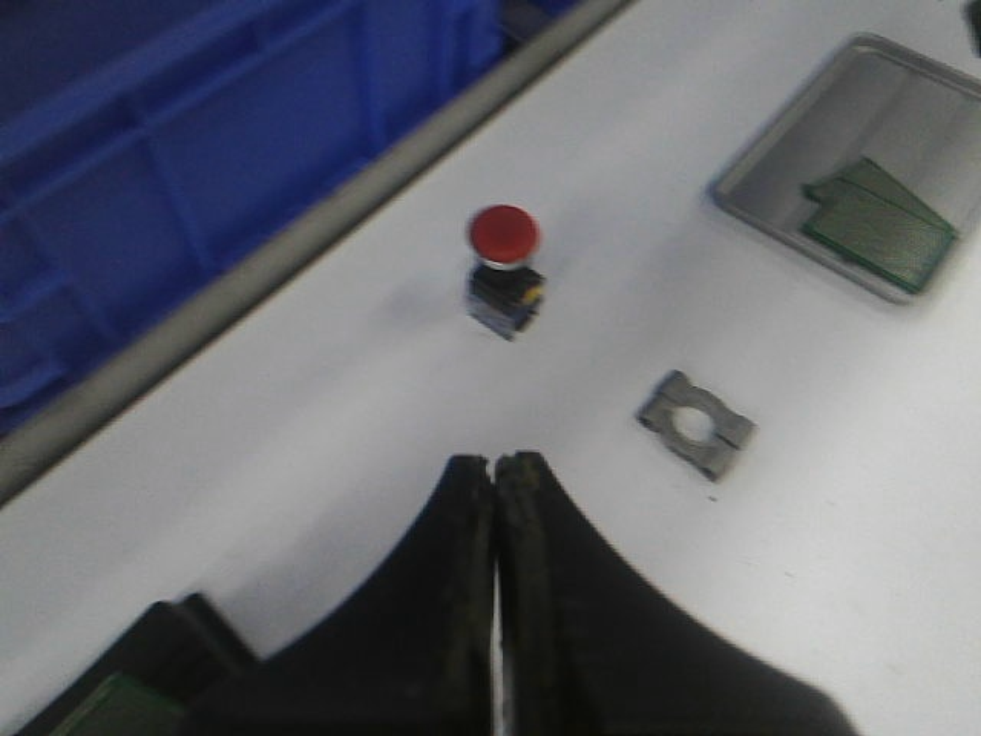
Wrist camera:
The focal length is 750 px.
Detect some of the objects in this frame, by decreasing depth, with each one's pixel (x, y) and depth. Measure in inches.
1. metal tray: [918, 117]; 22.1 in
2. red push button: [505, 236]; 15.4 in
3. blue plastic bin: [147, 146]; 13.2 in

